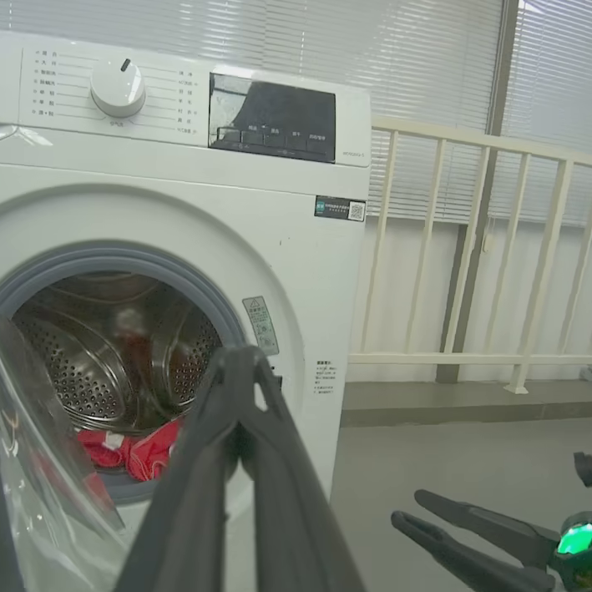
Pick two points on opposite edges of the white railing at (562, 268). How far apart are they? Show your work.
True size: about 81.4 cm
Edges: (547, 364), (582, 153)
Apparent size = sqrt((582 - 547)^2 + (364 - 153)^2) = 214 px
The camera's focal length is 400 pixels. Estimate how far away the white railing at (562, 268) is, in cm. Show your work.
Depth = focal length * true size / apparent size = 400 * 81.4 / 214 = 152.1 cm
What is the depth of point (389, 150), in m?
1.311
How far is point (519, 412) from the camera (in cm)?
144.7
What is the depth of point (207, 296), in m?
0.476
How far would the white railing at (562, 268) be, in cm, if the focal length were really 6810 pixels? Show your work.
Depth = focal length * true size / apparent size = 6810 * 81.4 / 214 = 2590.3 cm
